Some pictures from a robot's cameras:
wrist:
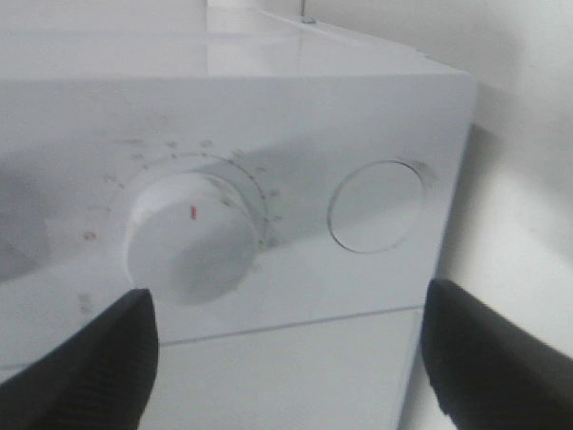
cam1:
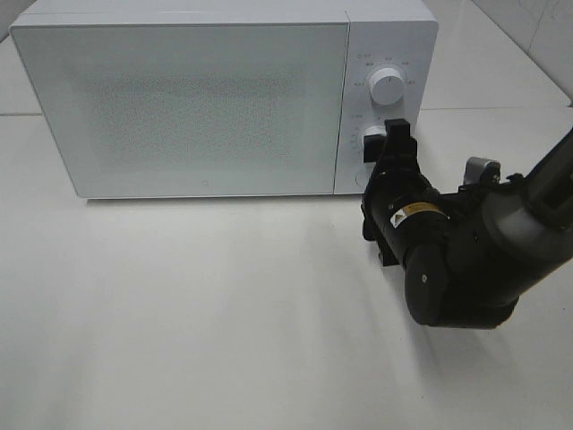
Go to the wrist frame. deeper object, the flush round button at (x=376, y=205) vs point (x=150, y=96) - The flush round button at (x=376, y=205).
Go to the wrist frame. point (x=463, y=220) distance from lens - 184mm.
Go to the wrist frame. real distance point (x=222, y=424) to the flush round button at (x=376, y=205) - 108mm.
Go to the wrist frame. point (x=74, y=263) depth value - 140mm.
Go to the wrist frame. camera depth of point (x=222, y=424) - 192mm.
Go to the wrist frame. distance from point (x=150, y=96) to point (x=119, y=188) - 28mm.
